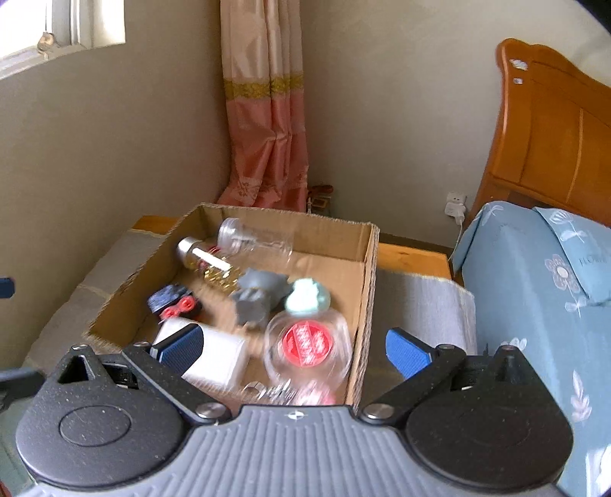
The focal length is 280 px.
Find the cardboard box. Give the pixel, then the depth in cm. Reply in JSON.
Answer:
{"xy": [367, 291], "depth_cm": 26.1}

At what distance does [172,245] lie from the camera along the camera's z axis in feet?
1.12

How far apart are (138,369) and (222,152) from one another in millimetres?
898

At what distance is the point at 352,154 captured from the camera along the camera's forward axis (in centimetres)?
105.3

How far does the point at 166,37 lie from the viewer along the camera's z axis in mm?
442

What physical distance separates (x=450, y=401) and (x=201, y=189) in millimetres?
839

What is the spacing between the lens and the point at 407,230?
3.958 ft

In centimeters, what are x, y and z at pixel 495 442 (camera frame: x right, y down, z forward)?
(4.0, 3.6, 3.8)

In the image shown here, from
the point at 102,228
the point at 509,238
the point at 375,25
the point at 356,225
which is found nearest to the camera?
the point at 356,225

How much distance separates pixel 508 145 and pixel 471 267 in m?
0.44

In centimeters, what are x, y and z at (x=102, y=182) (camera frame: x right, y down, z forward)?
(-36.8, -15.1, 43.0)

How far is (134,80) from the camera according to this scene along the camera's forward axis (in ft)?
1.37

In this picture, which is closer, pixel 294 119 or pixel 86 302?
pixel 86 302

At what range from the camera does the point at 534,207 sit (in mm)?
740

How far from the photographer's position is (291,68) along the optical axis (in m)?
0.69

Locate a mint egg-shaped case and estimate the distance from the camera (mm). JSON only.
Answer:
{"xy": [307, 300], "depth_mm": 297}

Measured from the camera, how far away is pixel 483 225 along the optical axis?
81.0 centimetres

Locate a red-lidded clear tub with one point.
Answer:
(309, 342)

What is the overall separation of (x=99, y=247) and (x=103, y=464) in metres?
0.55

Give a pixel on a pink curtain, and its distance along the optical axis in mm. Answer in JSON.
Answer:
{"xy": [267, 126], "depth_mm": 752}

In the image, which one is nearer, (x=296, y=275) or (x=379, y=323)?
(x=379, y=323)
